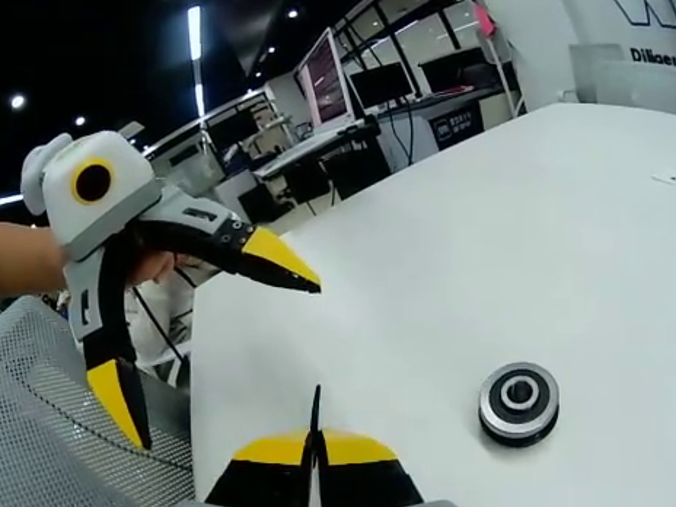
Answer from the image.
From the viewpoint of this photo, the spot at column 490, row 395 is 5.0 in away.
Seen from the camera, the spot at column 69, row 204 lies at a depth of 4.9 in.
Comparing the spot at column 459, row 53 and the spot at column 283, row 255, the more distant object is the spot at column 459, row 53.
The distance from the camera to the spot at column 431, row 40 is 115.2 in.
